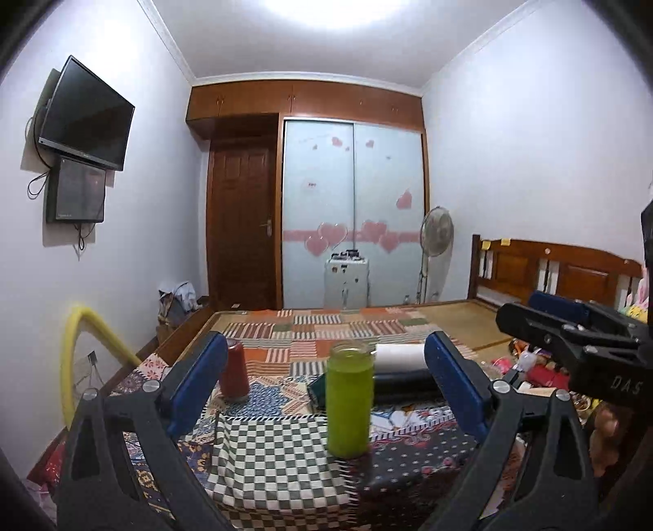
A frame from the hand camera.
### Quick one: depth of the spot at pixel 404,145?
That's 231 cm.

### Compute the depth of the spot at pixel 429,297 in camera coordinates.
I'd estimate 241 cm.

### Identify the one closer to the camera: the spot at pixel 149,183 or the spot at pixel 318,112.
The spot at pixel 149,183 is closer.

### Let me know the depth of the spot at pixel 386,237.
241 cm.

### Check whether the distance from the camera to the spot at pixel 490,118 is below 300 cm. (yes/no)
yes

